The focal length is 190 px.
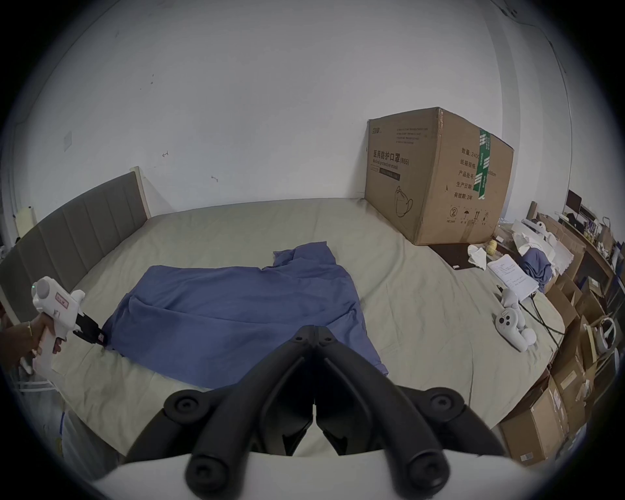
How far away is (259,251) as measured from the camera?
56.8 centimetres

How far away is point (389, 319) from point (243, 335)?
0.294 meters

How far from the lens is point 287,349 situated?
82mm

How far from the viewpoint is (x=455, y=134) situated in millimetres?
400

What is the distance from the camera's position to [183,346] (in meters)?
0.274

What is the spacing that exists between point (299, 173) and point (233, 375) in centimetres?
101.4

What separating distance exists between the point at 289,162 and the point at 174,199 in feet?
2.600

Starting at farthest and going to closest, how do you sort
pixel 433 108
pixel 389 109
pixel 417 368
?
pixel 389 109 > pixel 433 108 > pixel 417 368

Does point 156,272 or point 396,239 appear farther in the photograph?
point 396,239

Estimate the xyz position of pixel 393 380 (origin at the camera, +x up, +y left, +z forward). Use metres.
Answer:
(-0.215, -0.134, 0.238)

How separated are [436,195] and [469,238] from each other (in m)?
0.323

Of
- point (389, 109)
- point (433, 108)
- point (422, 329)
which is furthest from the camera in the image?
point (389, 109)

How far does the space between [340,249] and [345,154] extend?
70.0cm

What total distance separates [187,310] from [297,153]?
93.5 centimetres

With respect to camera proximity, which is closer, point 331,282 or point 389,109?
point 331,282

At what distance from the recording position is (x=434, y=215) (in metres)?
0.557

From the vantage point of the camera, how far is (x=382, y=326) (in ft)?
1.095

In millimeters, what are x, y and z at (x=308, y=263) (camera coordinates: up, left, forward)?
(-35, 10, 481)

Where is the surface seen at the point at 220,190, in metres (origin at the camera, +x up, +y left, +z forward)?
(0.363, 0.554, 1.002)

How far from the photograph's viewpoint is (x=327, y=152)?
967mm

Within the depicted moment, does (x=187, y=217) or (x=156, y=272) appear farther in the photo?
(x=187, y=217)

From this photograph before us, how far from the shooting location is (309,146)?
3.090 feet

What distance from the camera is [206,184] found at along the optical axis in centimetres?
96.7
